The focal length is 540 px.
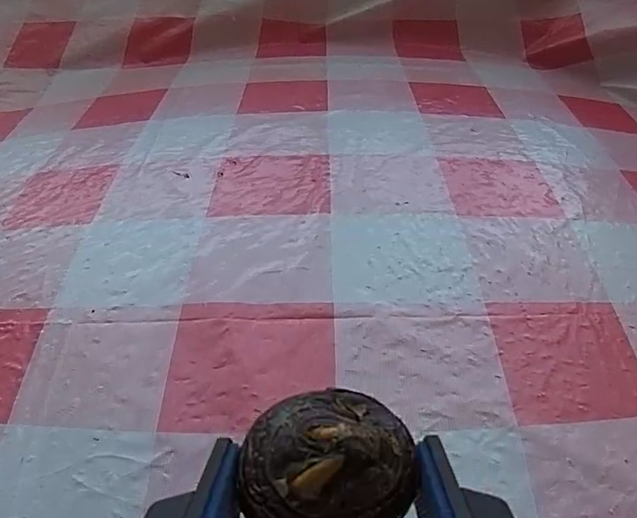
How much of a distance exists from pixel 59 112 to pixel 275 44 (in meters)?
0.19

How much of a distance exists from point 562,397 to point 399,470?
0.293ft

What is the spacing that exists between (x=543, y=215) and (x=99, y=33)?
0.39 metres

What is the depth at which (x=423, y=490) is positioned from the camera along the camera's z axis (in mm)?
101

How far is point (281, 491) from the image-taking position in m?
0.10

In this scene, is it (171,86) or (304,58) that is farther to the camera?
(304,58)

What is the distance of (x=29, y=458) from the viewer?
0.15 meters

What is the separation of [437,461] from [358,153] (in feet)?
0.68

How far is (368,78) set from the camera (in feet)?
1.22

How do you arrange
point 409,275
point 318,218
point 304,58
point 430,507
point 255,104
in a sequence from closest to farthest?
point 430,507
point 409,275
point 318,218
point 255,104
point 304,58

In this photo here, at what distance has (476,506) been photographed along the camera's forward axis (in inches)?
3.47

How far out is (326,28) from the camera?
43.6cm

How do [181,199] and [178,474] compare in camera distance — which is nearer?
[178,474]

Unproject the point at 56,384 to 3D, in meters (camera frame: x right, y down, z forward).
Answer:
(-0.093, 0.042, 0.171)

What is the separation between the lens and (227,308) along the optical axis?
0.20 m

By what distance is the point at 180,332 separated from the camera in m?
0.19

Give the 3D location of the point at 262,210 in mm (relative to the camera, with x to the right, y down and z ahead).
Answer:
(-25, -22, 246)

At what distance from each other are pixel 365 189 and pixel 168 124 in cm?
14.1

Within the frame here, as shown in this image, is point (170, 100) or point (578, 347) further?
point (170, 100)

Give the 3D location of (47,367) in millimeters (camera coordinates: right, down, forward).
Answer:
(-100, 37, 177)

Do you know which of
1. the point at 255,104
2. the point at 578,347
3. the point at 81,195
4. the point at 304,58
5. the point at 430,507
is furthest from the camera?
the point at 304,58

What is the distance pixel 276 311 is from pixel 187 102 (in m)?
0.21

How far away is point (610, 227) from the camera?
238 mm
